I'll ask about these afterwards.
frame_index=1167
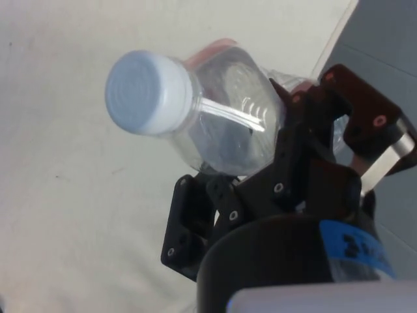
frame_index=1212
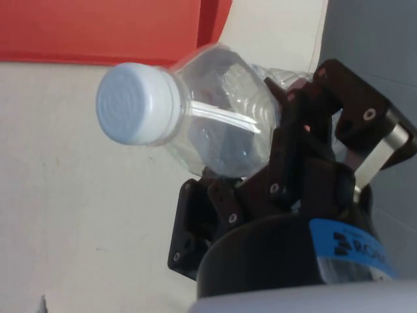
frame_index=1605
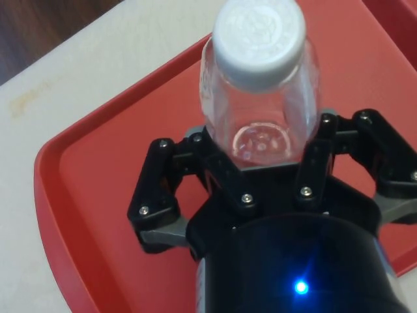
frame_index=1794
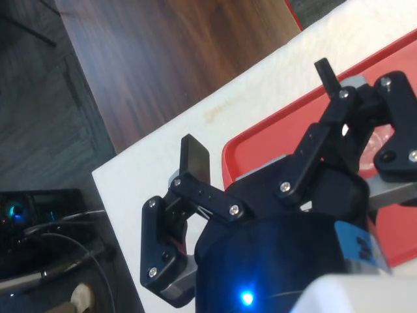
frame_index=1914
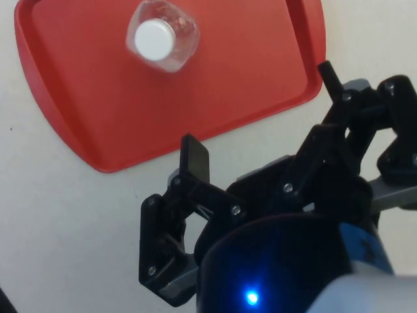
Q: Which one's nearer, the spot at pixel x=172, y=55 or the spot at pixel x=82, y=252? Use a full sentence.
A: Comparing the spot at pixel x=172, y=55 and the spot at pixel x=82, y=252, the smaller distance from the camera belongs to the spot at pixel x=172, y=55.
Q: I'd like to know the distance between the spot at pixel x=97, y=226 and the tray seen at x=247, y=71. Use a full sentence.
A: The real-world distance between the spot at pixel x=97, y=226 and the tray seen at x=247, y=71 is approximately 339 millimeters.
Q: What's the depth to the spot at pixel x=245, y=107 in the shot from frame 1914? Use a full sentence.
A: The spot at pixel x=245, y=107 in the shot from frame 1914 lies at roughly 569 millimeters from the camera.
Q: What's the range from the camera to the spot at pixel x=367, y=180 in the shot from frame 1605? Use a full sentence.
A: Relative to the camera, the spot at pixel x=367, y=180 in the shot from frame 1605 sits at a depth of 338 millimeters.
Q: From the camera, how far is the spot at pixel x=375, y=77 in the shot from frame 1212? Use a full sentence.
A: The picture puts the spot at pixel x=375, y=77 in the shot from frame 1212 at a depth of 1226 millimeters.
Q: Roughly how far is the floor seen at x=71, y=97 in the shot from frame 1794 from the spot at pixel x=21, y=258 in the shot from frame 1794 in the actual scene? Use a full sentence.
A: Between the floor seen at x=71, y=97 in the shot from frame 1794 and the spot at pixel x=21, y=258 in the shot from frame 1794, the distance is 740 millimeters.
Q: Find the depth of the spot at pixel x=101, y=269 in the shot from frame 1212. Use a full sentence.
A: Along the camera's viewing axis, the spot at pixel x=101, y=269 in the shot from frame 1212 is 629 millimeters out.
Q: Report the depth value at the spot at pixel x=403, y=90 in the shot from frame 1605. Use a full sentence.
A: The depth of the spot at pixel x=403, y=90 in the shot from frame 1605 is 343 millimeters.
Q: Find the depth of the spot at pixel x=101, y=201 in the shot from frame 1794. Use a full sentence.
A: Looking through the camera, the spot at pixel x=101, y=201 in the shot from frame 1794 is about 1739 millimeters away.
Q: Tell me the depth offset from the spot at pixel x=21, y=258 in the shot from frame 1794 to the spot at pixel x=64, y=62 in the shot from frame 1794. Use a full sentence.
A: Measured from the camera, the spot at pixel x=64, y=62 in the shot from frame 1794 sits behind the spot at pixel x=21, y=258 in the shot from frame 1794 by 370 millimeters.
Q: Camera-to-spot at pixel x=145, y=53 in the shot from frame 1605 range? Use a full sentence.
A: The z-distance from the camera to the spot at pixel x=145, y=53 in the shot from frame 1605 is 386 millimeters.
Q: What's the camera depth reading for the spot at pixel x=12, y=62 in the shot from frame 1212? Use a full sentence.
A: The camera depth at the spot at pixel x=12, y=62 in the shot from frame 1212 is 465 millimeters.
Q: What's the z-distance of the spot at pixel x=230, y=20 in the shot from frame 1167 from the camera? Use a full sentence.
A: Along the camera's viewing axis, the spot at pixel x=230, y=20 in the shot from frame 1167 is 480 millimeters out.
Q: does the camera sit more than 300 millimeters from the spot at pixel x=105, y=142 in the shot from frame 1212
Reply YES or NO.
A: YES
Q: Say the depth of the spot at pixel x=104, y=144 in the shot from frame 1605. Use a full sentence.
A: In camera coordinates, the spot at pixel x=104, y=144 in the shot from frame 1605 has a depth of 380 millimeters.
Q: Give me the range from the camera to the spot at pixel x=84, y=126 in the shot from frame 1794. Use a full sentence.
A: The distance between the lens and the spot at pixel x=84, y=126 in the shot from frame 1794 is 1789 millimeters.
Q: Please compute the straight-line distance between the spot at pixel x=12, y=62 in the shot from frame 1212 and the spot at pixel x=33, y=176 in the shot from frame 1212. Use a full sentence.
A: The spot at pixel x=12, y=62 in the shot from frame 1212 and the spot at pixel x=33, y=176 in the shot from frame 1212 sit about 148 millimeters from each other.
